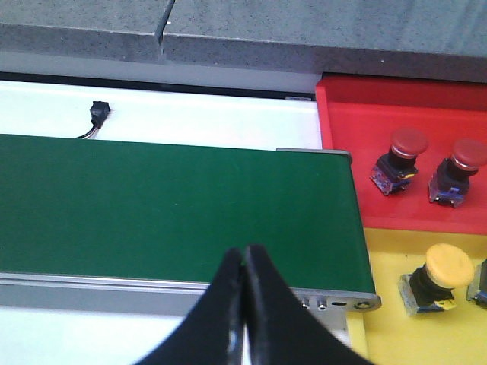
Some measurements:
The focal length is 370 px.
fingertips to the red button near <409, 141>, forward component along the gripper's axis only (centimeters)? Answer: The red button near <409, 141>: 28.4 cm.
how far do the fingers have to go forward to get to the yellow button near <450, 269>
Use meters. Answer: About 0.157 m.
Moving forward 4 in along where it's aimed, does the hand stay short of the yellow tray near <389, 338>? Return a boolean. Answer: True
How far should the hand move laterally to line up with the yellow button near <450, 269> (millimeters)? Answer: It comes to 162 mm to the right.
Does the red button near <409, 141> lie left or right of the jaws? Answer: I'm going with right.
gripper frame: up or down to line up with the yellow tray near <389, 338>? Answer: Move the gripper down.
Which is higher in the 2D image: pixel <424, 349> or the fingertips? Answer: In the 2D image, the fingertips appear higher than pixel <424, 349>.
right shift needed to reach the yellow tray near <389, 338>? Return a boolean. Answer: True
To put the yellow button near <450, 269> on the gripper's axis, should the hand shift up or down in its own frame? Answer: You'd move down.
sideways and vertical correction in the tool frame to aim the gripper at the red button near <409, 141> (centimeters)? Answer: Move 17.1 cm to the right and 3.5 cm down.
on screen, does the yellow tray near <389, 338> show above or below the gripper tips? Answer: In the frame, the yellow tray near <389, 338> is below the gripper tips.
